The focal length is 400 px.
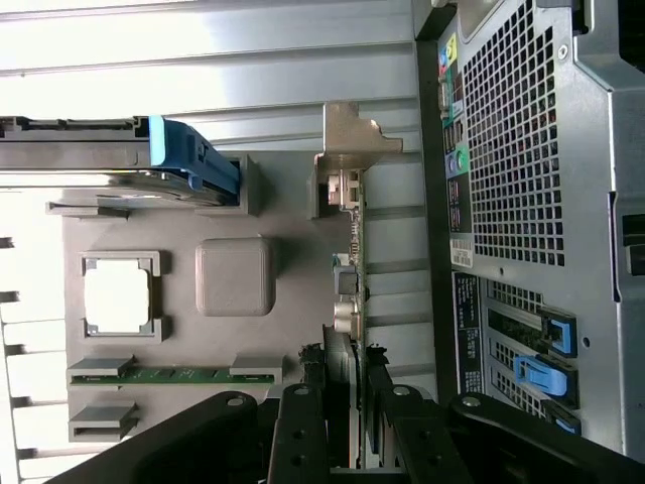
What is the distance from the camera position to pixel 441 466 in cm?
7.3

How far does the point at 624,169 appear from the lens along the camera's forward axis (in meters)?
0.124

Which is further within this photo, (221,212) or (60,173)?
(221,212)

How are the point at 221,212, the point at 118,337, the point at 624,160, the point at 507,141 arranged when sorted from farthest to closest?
the point at 118,337 → the point at 221,212 → the point at 507,141 → the point at 624,160

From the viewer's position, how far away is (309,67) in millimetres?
287

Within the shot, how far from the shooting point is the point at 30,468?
29.9 centimetres

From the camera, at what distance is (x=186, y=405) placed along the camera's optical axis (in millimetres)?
290

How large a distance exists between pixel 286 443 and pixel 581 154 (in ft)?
0.443

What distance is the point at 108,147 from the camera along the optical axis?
13.6 cm

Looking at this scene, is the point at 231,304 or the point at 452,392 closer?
the point at 231,304

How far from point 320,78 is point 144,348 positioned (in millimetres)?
235

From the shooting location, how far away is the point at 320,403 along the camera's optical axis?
0.101 metres

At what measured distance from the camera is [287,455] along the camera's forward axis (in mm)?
77

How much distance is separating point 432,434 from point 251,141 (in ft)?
0.814

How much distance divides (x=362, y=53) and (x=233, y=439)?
273 mm

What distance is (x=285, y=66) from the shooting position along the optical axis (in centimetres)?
28.7

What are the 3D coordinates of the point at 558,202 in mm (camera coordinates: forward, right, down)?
(153, 92, -17)

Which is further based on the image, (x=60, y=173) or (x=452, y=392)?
(x=452, y=392)

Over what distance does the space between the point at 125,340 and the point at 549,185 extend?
27.3 cm

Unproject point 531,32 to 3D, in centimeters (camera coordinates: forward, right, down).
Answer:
(16.5, 8.8, -9.0)

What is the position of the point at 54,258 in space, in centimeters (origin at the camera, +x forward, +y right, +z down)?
(29.0, -19.7, 0.9)

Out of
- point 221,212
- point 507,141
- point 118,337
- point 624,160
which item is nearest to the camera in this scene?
point 624,160

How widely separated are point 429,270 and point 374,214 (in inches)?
2.24
